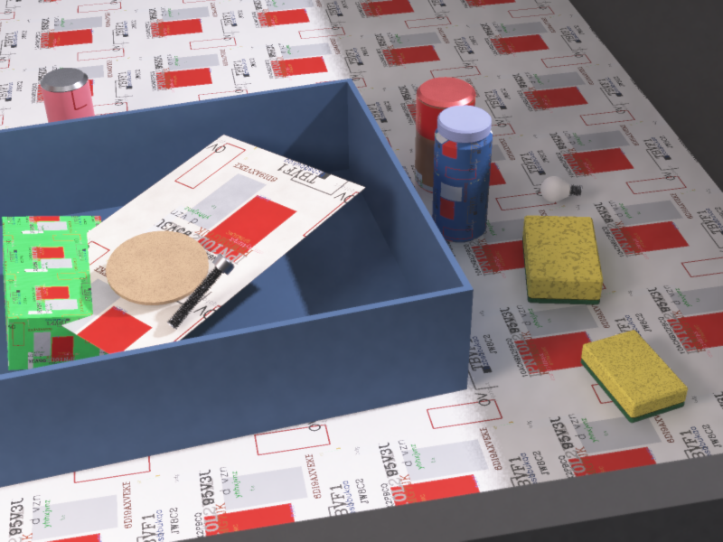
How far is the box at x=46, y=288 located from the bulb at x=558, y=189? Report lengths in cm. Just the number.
57.2
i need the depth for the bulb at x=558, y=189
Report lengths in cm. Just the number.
128.0
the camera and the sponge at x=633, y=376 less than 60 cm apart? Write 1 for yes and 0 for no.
0
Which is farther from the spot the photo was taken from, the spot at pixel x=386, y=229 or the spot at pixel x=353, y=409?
spot at pixel x=386, y=229
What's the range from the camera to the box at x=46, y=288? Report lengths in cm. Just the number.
106.4
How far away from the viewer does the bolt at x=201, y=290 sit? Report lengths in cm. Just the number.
100.2
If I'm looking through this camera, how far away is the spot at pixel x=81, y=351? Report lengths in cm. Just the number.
106.6
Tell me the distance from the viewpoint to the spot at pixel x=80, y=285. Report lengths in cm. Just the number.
107.7
